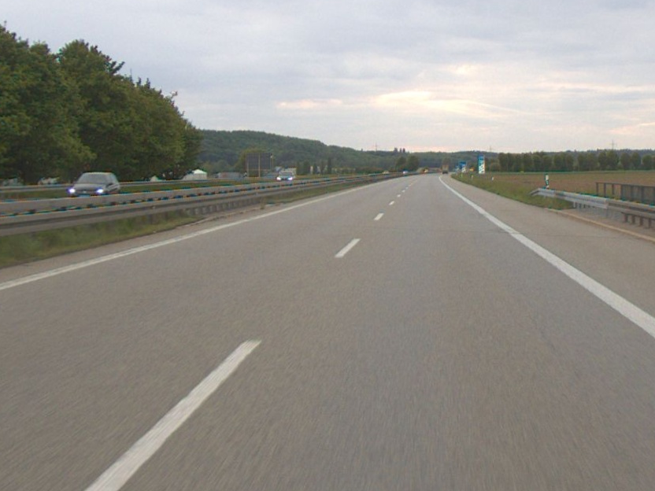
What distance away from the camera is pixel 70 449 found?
726 centimetres

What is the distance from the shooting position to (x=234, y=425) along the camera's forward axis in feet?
26.1

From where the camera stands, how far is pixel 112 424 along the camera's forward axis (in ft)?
26.1

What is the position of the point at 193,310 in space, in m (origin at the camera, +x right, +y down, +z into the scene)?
(-1.48, 0.68, 14.46)

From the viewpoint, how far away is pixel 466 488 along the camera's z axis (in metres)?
6.29

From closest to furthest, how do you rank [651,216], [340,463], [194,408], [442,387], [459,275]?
[340,463], [194,408], [442,387], [459,275], [651,216]

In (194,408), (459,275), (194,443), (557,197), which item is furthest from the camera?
(557,197)

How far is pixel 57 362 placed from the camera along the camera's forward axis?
1056cm

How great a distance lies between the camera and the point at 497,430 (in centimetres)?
766

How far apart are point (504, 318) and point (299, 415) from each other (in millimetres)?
5758

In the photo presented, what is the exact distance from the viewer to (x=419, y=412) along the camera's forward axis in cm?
833

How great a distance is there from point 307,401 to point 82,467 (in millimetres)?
2156

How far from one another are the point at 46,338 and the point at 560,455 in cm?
640

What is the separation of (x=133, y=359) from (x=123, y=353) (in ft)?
0.95

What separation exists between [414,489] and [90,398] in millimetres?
3198

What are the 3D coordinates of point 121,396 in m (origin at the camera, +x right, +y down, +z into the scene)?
(-1.39, 0.98, 8.92)

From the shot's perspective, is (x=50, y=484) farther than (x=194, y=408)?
No

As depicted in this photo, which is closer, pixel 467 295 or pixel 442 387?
pixel 442 387

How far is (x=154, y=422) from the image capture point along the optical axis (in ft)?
26.3

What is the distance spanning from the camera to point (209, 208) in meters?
42.7

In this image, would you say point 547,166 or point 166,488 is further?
point 547,166

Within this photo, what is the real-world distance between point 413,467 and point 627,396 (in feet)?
8.56

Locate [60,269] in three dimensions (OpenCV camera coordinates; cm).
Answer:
(-412, 34, 2031)
